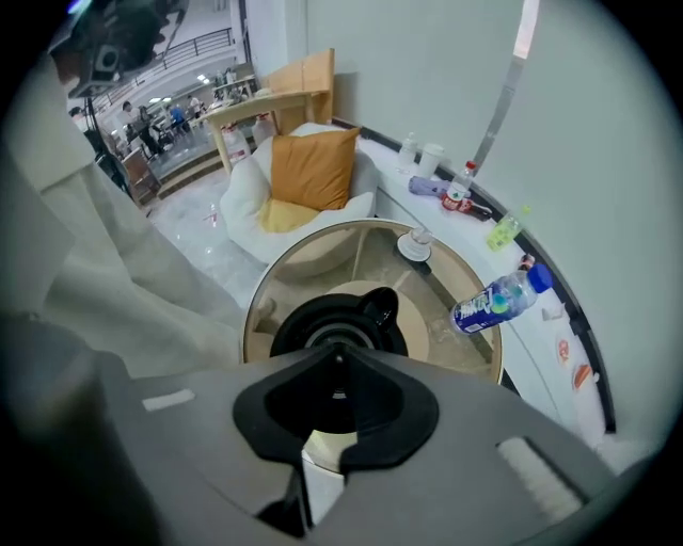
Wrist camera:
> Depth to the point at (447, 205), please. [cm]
~53.0 cm
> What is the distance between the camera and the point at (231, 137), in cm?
~117.6 cm
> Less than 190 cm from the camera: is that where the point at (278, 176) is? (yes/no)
yes
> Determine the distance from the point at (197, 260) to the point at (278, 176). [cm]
~82.4 cm
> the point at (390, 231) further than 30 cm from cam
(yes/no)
yes
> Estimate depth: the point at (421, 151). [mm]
~680 mm
